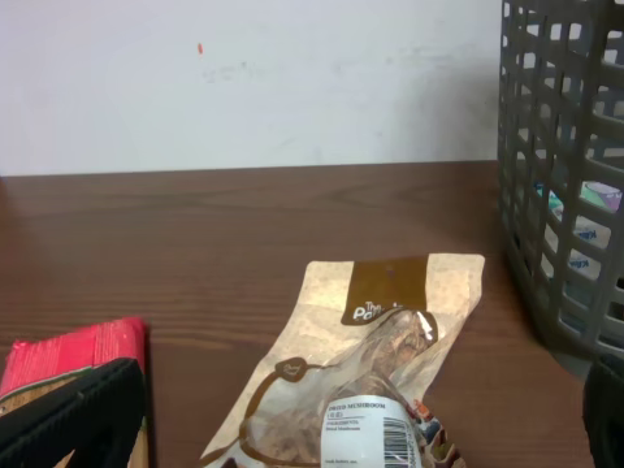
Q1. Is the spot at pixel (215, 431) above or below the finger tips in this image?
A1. below

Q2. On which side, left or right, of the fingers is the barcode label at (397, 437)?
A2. right

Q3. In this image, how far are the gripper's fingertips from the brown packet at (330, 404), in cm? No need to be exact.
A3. 14 centimeters

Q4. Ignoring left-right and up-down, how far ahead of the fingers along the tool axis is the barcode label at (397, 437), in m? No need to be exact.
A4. 0.07 meters

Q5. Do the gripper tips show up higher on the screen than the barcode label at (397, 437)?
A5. yes

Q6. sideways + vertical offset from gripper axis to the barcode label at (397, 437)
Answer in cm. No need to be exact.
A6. right: 3 centimeters, down: 11 centimeters

